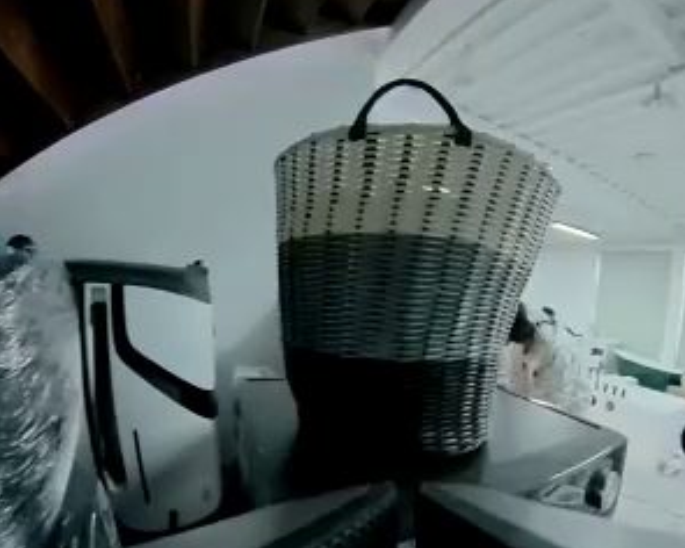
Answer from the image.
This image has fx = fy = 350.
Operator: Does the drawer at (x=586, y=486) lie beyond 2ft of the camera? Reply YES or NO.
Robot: NO.
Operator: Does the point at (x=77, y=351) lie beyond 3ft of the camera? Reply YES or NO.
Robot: NO.
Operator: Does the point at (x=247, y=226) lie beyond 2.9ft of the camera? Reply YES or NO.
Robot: YES.
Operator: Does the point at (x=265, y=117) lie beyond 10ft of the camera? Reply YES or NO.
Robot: NO.
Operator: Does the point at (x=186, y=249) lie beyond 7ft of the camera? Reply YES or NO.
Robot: NO.
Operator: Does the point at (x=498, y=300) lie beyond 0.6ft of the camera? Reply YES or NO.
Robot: YES.
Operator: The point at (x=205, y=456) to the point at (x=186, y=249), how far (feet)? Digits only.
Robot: 2.8
